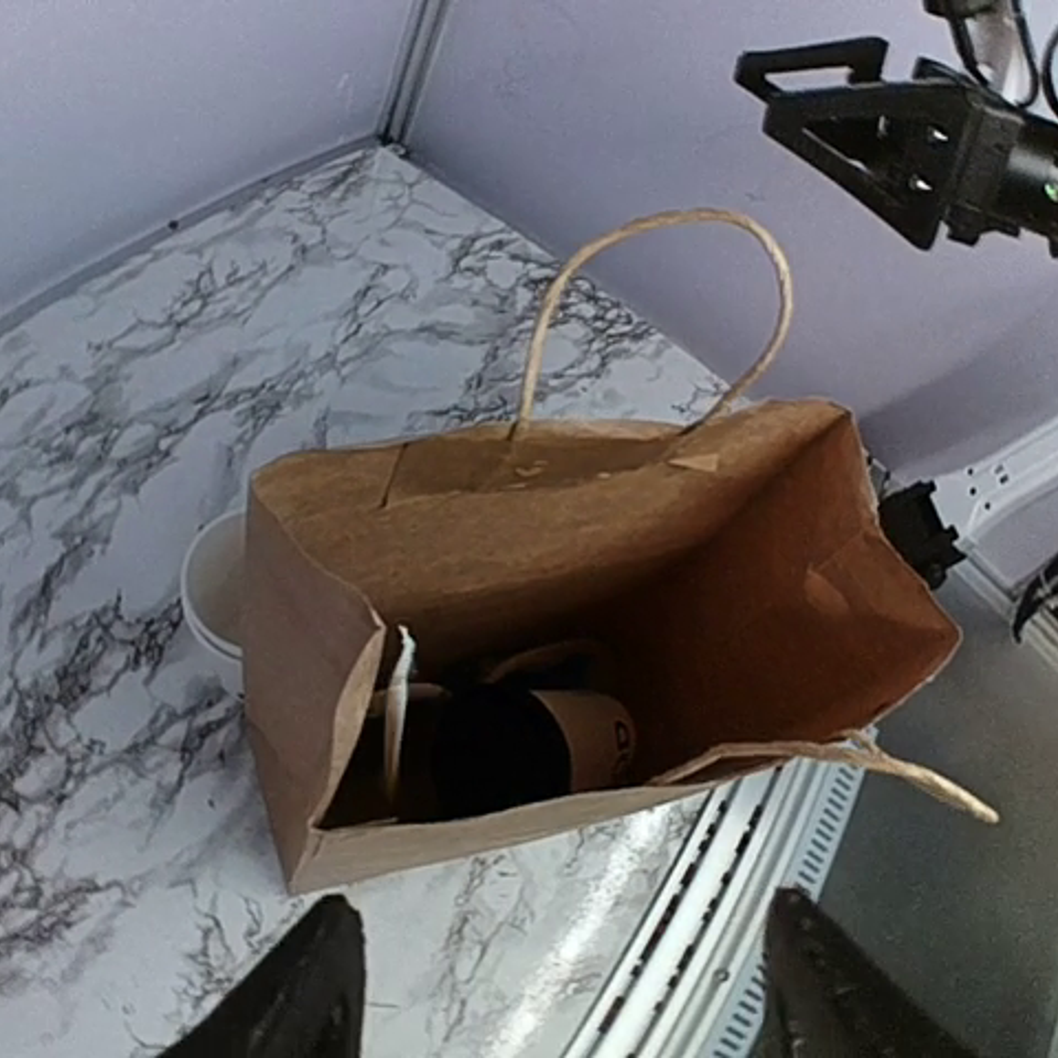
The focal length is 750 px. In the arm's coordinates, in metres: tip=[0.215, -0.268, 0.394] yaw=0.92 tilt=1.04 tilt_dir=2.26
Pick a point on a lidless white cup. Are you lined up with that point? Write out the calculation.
Lidless white cup: pixel (212, 571)
Going straight down, the gripper lands at: (336, 948)
Offset right in the picture ~ -0.098 m
Offset up in the picture ~ 0.185 m
Picture right, in the arm's axes = (cos(yaw), sin(yaw)) = (cos(0.92), sin(0.92)) = (0.606, 0.796)
Picture up, in the arm's axes = (-sin(yaw), cos(yaw)) = (-0.796, 0.606)
Move = offset right * picture right + offset up * picture up = -0.098 * (0.606, 0.796) + 0.185 * (-0.796, 0.606) = (-0.207, 0.034) m
Target = tip + move = (0.215, -0.268) + (-0.207, 0.034) = (0.008, -0.234) m
Length of the move = sqrt((-0.207)**2 + 0.034**2) = 0.210 m
Lined up (within 0.02 m)? 0.210 >= 0.02, so no
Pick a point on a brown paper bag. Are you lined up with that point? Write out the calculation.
Brown paper bag: pixel (715, 549)
Going straight down, the gripper lands at: (336, 948)
Offset right in the picture ~ 0.162 m
Offset up in the picture ~ 0.206 m
Picture right, in the arm's axes = (cos(yaw), sin(yaw)) = (cos(0.92), sin(0.92)) = (0.606, 0.796)
Picture up, in the arm's axes = (-sin(yaw), cos(yaw)) = (-0.796, 0.606)
Move = offset right * picture right + offset up * picture up = 0.162 * (0.606, 0.796) + 0.206 * (-0.796, 0.606) = (-0.066, 0.254) m
Target = tip + move = (0.215, -0.268) + (-0.066, 0.254) = (0.149, -0.014) m
Length of the move = sqrt((-0.066)**2 + 0.254**2) = 0.262 m
Lined up (within 0.02 m)? 0.262 >= 0.02, so no
